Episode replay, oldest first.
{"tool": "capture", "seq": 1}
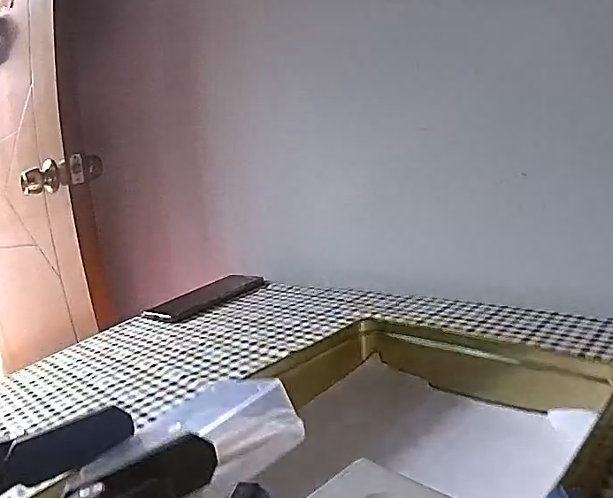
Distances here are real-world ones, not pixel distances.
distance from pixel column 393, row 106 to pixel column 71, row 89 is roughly 60.4 cm
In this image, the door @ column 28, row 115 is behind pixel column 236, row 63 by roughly 21.5 cm.
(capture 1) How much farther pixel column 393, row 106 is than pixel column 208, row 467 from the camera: 42.1 cm.
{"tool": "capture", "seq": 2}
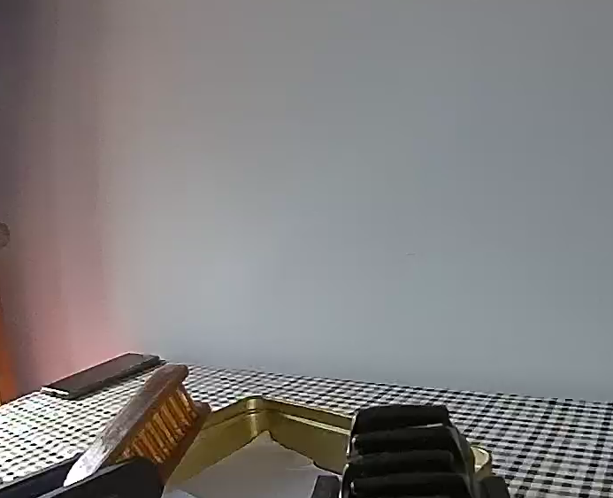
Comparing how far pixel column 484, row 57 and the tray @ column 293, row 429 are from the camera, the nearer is the tray @ column 293, row 429.
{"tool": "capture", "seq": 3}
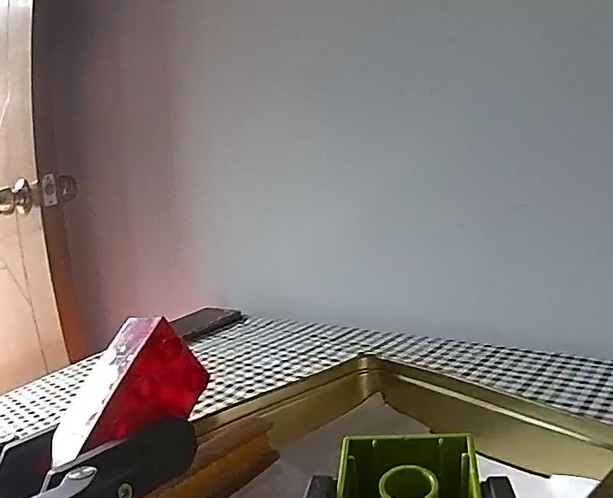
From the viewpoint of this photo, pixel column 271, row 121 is 64.5 cm away.
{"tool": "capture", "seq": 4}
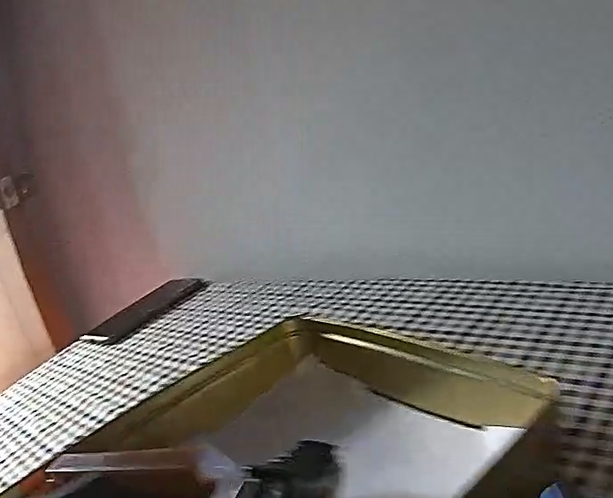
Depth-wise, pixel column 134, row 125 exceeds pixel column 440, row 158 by 24.6 cm.
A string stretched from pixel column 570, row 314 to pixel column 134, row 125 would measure 59.9 cm.
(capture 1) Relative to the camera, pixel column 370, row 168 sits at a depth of 60.9 cm.
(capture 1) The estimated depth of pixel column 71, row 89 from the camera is 86.9 cm.
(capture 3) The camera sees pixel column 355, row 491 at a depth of 11.5 cm.
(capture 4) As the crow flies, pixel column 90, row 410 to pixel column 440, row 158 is 37.0 cm.
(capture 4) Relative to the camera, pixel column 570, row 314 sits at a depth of 35.5 cm.
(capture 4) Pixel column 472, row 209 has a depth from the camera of 46.3 cm.
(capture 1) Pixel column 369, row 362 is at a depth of 37.0 cm.
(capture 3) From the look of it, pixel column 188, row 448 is 15.5 cm from the camera.
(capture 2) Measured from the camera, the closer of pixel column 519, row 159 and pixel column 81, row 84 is pixel column 519, row 159.
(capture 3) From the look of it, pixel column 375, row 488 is 11.8 cm from the camera.
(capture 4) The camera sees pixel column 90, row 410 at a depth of 41.6 cm.
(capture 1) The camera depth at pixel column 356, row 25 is 58.0 cm.
